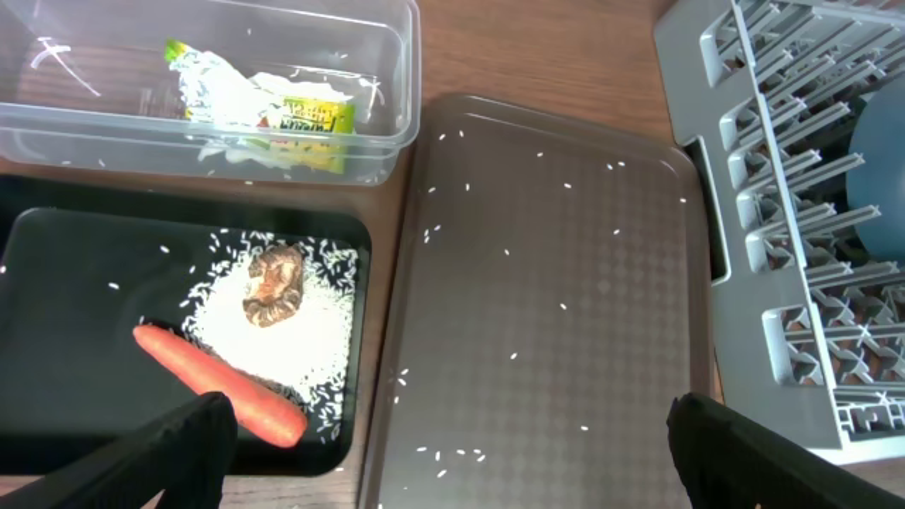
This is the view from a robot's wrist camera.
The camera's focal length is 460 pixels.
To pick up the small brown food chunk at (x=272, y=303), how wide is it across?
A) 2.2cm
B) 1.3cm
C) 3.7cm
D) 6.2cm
C)
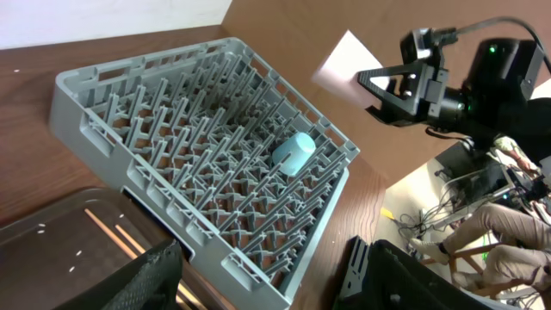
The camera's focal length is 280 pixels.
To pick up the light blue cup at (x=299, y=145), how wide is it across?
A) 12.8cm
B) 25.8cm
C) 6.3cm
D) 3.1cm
C)
